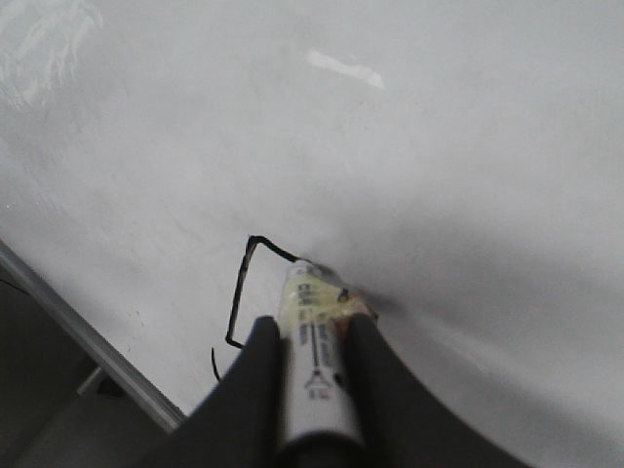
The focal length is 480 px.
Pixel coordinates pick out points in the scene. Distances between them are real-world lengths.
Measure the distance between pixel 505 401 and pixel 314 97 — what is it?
0.12 metres

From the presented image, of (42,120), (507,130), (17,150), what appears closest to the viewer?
(507,130)

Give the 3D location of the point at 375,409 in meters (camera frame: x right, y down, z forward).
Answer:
(0.009, 0.029, 0.076)

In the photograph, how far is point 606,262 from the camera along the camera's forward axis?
130 millimetres

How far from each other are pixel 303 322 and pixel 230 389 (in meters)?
0.02

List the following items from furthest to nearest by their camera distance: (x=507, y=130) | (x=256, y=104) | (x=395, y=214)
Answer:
(x=256, y=104)
(x=395, y=214)
(x=507, y=130)

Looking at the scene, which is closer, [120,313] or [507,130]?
[507,130]

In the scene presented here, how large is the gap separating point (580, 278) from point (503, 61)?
0.06m

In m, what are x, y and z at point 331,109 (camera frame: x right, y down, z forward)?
(0.006, -0.040, 0.168)

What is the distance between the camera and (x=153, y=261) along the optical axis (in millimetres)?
248

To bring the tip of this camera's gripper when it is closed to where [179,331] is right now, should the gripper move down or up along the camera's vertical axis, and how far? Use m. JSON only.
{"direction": "down", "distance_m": 0.024}

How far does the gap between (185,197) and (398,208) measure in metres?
0.11

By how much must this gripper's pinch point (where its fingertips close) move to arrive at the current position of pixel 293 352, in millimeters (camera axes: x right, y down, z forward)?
(-5, -7, -25)

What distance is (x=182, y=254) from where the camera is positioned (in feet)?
0.77

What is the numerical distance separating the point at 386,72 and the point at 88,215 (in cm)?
19.9

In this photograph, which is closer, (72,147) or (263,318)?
(263,318)

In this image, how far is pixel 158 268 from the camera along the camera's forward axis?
9.75 inches

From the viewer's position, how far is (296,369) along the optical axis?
0.09 meters

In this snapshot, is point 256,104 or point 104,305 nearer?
point 256,104

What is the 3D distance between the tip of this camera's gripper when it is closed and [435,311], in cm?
6.1

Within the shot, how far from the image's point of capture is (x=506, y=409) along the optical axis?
15.6cm

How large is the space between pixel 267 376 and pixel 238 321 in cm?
14.1

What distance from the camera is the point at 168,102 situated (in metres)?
0.21

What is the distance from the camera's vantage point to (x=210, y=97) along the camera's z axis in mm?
200

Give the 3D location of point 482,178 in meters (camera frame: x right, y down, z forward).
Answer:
(0.050, -0.013, 0.143)

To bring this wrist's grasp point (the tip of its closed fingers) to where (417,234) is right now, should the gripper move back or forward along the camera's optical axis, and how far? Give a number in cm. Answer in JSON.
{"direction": "forward", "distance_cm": 4.3}

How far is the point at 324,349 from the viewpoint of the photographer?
8.9 cm
